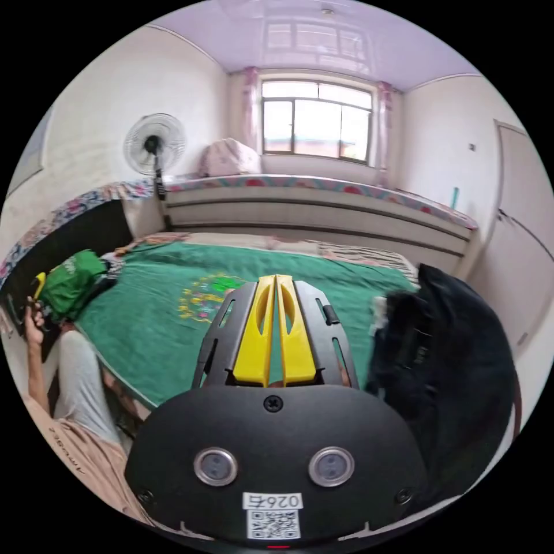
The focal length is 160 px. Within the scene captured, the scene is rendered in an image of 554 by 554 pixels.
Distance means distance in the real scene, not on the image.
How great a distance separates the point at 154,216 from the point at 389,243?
2824mm

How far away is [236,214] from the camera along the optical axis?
5.265 feet

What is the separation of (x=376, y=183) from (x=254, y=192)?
3116mm

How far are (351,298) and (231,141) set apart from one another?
2.966 metres

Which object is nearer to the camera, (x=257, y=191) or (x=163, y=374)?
(x=163, y=374)

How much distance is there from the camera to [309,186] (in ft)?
4.560

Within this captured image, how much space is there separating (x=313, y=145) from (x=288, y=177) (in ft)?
8.231

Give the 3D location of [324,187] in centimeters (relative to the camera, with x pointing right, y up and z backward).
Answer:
(43.2, 88.2, -138.3)

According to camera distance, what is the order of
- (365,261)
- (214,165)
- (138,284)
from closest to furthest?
(138,284) → (365,261) → (214,165)

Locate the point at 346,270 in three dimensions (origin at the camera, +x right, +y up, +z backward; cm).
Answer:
(36.1, 5.1, -82.5)

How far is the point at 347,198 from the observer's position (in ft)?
4.655

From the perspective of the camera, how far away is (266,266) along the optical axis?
2.684 ft

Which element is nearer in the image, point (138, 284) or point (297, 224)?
point (138, 284)

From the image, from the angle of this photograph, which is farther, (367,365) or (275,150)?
(275,150)

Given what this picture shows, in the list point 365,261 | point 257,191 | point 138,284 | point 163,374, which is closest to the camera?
point 163,374

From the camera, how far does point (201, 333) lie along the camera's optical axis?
510 mm

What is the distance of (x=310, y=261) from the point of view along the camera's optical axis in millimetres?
876

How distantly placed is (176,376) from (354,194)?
1850 millimetres

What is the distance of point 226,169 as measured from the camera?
212.6 centimetres

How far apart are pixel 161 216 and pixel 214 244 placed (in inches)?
52.12

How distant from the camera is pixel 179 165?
170.6 centimetres

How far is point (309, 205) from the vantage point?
4.917ft

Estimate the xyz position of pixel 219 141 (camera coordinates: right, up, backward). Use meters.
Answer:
(-1.027, 2.359, -2.075)
